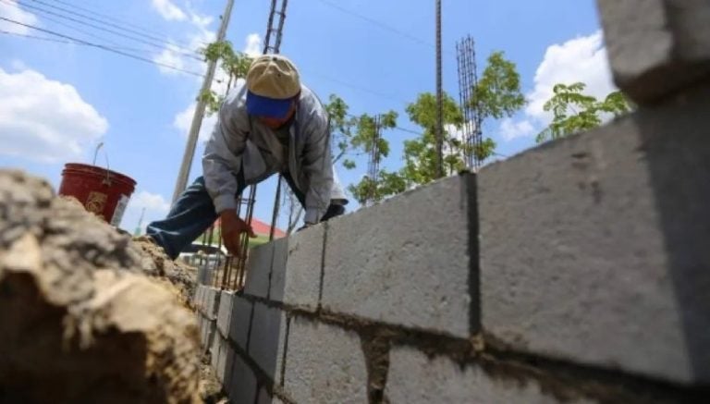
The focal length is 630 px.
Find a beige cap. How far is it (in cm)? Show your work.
Position in the image: (274, 78)
Endpoints: (249, 70), (299, 84)
Size in pixels = √((299 - 249)² + (84 - 70)²) = 52 px
Real size ≈ 17.1 cm
Depth = focal length × real size / size in pixels = 630 × 17.1 / 52 = 207.2 cm
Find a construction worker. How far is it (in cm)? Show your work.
Position in the image: (258, 154)
Endpoints: (173, 258), (313, 93)
Size in pixels = √((313 - 173)² + (258 - 93)²) = 216 px
Real size ≈ 74.7 cm
Depth = focal length × real size / size in pixels = 630 × 74.7 / 216 = 217.9 cm
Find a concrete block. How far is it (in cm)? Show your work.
Position in the image: (408, 260)
Endpoints: (323, 297), (474, 230)
Size in pixels = √((474 - 323)² + (297 - 230)²) = 165 px
Real size ≈ 31.2 cm
Depth = focal length × real size / size in pixels = 630 × 31.2 / 165 = 119.1 cm
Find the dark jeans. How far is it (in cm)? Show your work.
Position in the image: (203, 215)
Endpoints: (148, 228), (342, 206)
Size in pixels = √((342 - 148)² + (228 - 206)²) = 195 px
Real size ≈ 67.6 cm
Depth = focal length × real size / size in pixels = 630 × 67.6 / 195 = 218.4 cm
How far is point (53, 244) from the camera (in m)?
0.859
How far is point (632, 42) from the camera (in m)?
0.857
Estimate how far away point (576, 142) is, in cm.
93.5
